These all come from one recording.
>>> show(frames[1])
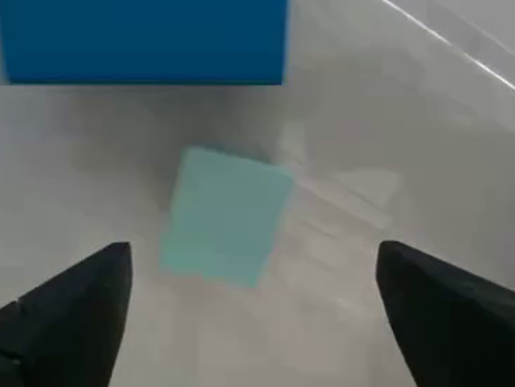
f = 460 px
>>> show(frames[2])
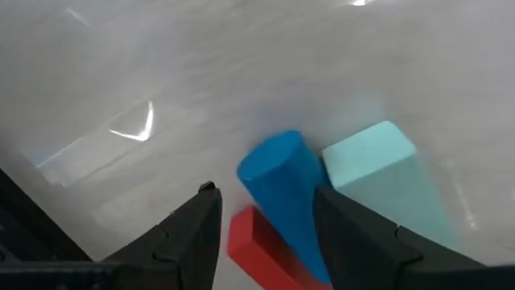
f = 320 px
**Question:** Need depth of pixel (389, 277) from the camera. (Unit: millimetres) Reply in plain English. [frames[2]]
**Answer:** Somewhere near 64 millimeters.

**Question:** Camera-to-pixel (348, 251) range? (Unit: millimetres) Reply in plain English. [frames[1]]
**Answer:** Looks like 153 millimeters.

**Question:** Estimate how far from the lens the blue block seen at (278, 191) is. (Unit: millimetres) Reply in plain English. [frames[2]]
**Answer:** The blue block seen at (278, 191) sits about 113 millimeters away.

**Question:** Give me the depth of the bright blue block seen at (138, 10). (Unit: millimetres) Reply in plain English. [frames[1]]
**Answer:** About 96 millimeters from the camera.

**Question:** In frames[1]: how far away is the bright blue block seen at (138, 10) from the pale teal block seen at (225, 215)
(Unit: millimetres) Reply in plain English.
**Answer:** Approximately 59 millimeters.

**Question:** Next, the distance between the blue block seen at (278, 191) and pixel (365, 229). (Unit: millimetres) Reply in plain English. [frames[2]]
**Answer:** That's roughly 43 millimeters.

